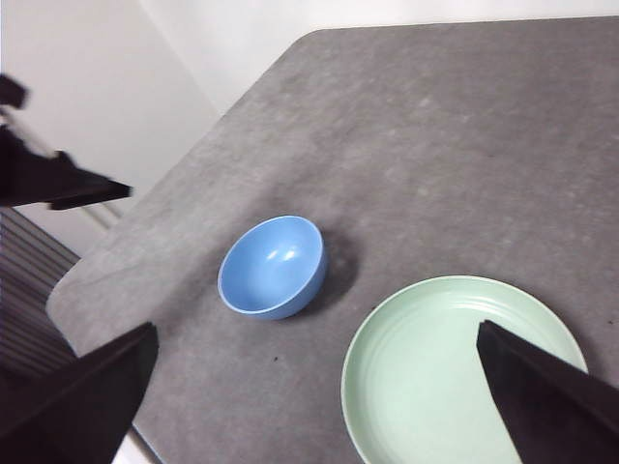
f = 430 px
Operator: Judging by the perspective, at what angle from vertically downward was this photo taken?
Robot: 47 degrees
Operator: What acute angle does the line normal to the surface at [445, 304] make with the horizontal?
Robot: 62 degrees
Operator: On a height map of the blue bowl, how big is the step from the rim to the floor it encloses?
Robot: 5.2 cm
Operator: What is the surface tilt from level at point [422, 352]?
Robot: 8 degrees
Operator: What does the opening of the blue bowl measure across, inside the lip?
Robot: 12.9 cm
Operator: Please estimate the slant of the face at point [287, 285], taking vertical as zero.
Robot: 88 degrees
